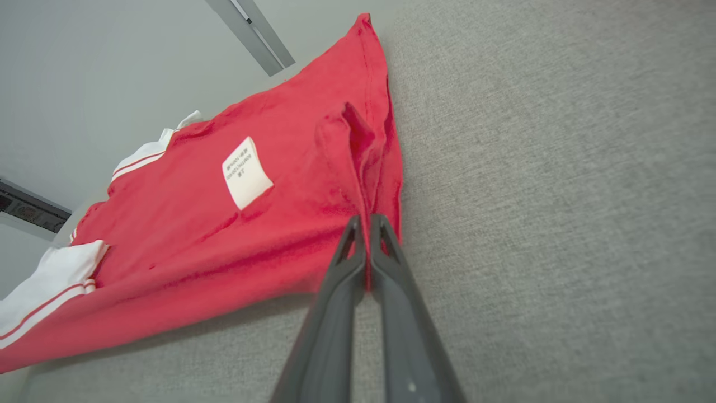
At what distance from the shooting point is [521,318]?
3.92 inches

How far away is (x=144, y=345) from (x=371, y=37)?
288 mm

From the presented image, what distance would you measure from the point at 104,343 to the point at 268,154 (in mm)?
174

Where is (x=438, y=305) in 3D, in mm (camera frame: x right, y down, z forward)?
(34, 44, 114)

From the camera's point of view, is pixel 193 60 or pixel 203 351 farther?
pixel 193 60

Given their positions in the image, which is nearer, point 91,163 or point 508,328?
point 508,328

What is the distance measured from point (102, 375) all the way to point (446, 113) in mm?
300

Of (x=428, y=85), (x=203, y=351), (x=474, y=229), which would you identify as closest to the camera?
(x=474, y=229)

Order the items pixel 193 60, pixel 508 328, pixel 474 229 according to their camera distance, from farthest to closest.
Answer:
pixel 193 60 → pixel 474 229 → pixel 508 328

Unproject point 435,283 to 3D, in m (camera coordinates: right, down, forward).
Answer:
(0.034, 0.036, 0.118)

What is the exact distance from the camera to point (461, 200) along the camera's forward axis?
0.432 feet

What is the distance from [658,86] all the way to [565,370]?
13.1cm

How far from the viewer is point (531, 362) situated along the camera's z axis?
9.3cm

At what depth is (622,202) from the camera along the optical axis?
102mm

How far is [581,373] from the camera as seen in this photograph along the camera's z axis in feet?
0.28

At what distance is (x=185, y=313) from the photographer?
0.526ft

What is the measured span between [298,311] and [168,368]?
10.0cm

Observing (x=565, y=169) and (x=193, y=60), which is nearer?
(x=565, y=169)

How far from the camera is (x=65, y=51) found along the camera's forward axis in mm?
589

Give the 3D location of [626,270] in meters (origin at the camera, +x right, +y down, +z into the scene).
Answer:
(0.094, 0.025, 0.092)

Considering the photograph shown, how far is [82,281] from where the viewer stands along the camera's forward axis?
23.4 cm

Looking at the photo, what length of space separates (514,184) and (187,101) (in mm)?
828

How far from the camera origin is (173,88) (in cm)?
68.6
